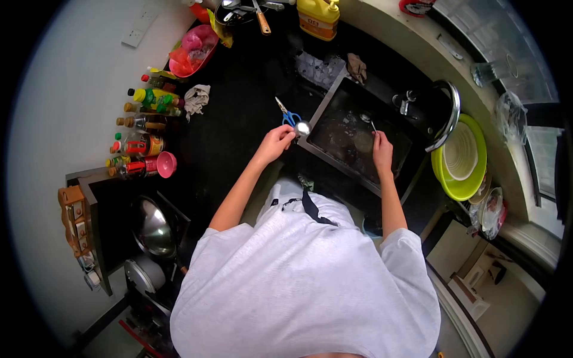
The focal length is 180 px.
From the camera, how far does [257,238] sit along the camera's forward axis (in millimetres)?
279

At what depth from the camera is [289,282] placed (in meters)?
0.227

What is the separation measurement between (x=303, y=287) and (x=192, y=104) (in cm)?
79.9

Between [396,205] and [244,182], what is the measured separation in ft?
1.348

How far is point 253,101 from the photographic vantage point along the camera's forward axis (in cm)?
69.6

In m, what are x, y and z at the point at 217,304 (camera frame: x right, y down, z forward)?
(-0.089, 0.160, 0.180)

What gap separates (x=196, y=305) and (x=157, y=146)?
0.746m

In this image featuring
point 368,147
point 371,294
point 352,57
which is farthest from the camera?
point 368,147

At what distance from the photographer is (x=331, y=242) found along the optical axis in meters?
0.324

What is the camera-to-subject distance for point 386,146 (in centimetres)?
52.7

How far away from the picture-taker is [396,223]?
1.368 ft

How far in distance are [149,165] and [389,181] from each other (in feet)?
3.147

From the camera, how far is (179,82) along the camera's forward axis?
0.640 metres

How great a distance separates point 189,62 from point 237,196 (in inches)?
22.88

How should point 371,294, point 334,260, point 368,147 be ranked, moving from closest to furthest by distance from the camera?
1. point 371,294
2. point 334,260
3. point 368,147

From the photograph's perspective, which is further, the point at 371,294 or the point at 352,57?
the point at 352,57

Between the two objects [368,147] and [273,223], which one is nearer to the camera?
[273,223]

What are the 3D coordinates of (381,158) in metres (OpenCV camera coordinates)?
(0.292, -0.062, 0.524)

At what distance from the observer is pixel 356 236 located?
1.257 feet

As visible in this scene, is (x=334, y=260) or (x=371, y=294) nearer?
(x=371, y=294)

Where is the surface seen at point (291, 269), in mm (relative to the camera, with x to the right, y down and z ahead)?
(4, 135, 249)

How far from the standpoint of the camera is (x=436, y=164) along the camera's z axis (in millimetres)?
535

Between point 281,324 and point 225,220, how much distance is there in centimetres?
30.2
